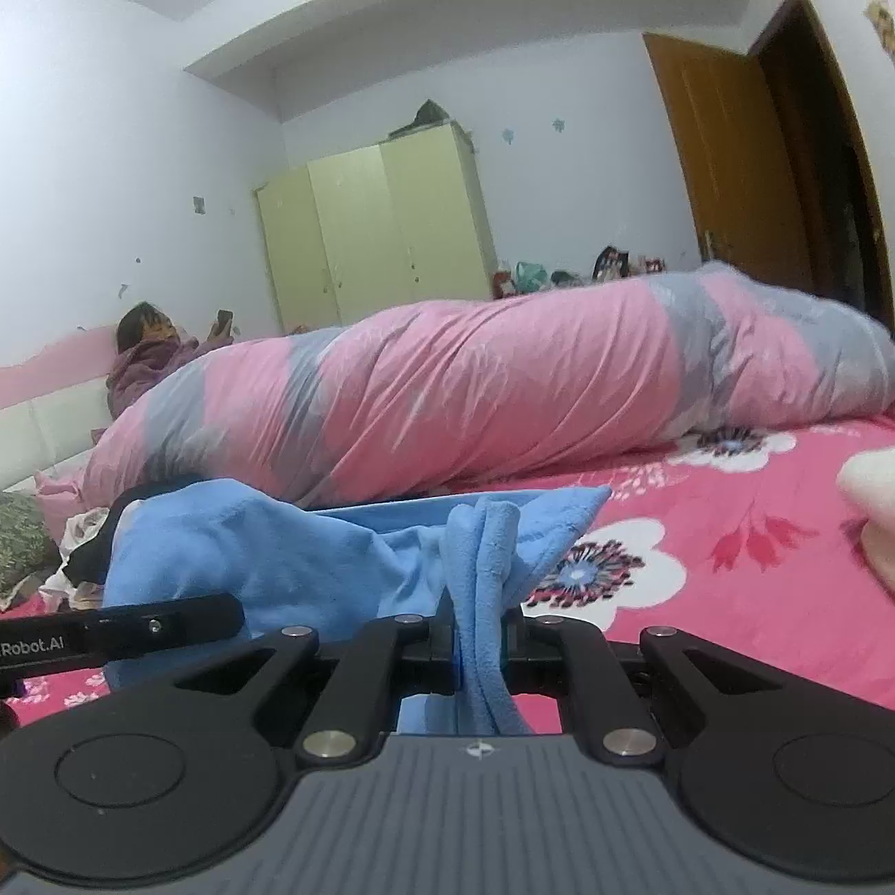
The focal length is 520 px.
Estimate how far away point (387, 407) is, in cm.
75.9
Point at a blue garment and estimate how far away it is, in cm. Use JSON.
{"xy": [330, 570], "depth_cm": 18.8}
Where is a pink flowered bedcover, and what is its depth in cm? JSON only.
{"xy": [727, 539], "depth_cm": 54.2}
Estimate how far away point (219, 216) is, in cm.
191.2
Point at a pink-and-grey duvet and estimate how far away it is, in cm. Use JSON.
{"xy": [414, 399], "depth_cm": 75.1}
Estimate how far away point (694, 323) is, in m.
0.767
